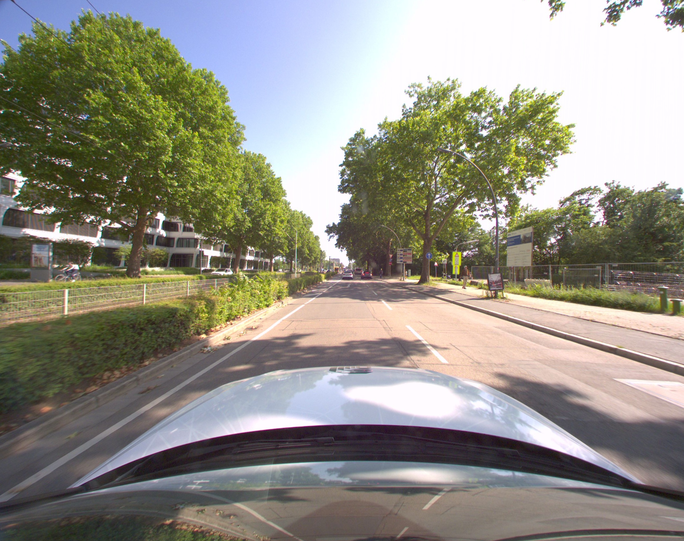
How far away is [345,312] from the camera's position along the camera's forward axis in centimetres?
979

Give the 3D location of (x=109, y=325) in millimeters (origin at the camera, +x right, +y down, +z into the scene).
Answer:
(-3284, 775, 3547)

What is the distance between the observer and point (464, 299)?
14450 millimetres

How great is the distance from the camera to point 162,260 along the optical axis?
42758 mm

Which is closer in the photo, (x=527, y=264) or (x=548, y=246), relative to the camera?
(x=527, y=264)

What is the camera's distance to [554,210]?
30974 mm

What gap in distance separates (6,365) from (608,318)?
13.1 meters

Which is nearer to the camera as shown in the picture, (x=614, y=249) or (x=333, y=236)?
(x=614, y=249)

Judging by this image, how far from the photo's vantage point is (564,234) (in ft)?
108

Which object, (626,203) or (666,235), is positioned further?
(626,203)

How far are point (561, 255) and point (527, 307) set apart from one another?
1005 inches

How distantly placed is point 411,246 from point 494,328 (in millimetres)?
35013

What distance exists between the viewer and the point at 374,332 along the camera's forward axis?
649cm

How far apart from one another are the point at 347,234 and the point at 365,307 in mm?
39365

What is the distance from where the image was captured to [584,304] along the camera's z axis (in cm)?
1210

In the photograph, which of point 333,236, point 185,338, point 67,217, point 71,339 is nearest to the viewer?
point 71,339

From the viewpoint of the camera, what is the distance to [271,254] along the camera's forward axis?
78410mm

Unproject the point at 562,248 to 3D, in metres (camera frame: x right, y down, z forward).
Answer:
(22.71, -2.07, 26.95)

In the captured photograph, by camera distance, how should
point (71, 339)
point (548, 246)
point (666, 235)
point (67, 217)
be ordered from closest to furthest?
point (71, 339)
point (67, 217)
point (666, 235)
point (548, 246)

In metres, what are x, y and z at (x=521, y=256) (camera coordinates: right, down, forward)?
(20.15, -1.46, 29.51)

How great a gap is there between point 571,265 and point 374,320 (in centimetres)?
2747

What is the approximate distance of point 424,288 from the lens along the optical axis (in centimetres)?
2283

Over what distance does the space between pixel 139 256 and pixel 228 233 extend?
17110mm
